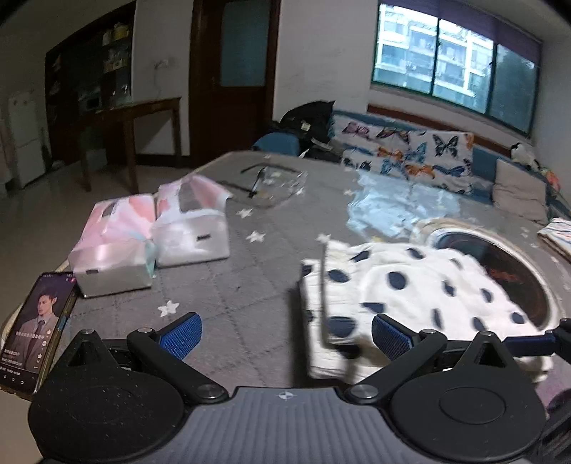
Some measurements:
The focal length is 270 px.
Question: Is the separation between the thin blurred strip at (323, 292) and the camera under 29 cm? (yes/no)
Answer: yes

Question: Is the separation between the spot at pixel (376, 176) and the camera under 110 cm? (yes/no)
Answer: yes

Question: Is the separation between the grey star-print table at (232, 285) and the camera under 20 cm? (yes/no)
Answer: no

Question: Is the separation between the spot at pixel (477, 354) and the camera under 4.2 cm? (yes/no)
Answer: no

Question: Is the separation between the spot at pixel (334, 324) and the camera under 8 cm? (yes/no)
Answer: no

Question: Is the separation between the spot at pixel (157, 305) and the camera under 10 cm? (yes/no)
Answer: no

